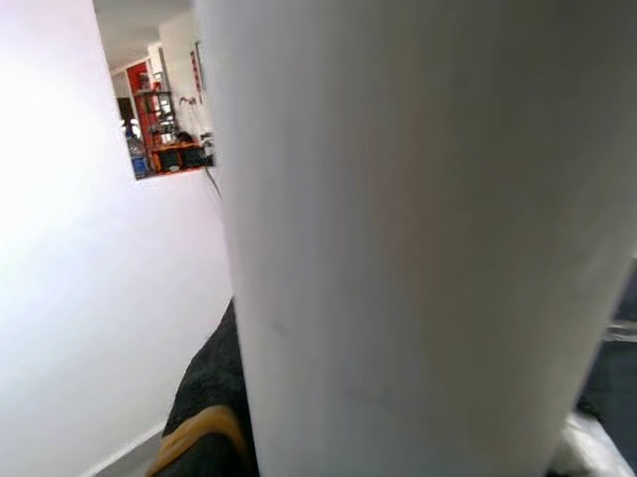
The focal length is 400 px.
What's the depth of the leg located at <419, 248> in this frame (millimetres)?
53 mm, roughly.
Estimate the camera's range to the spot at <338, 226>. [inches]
2.2 in.
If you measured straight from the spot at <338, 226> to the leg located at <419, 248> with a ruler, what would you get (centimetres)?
Close to 1.1 cm.
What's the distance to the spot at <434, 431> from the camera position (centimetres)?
6.2 cm from the camera.
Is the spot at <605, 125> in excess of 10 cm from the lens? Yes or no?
no
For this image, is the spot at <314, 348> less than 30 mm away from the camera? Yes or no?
no
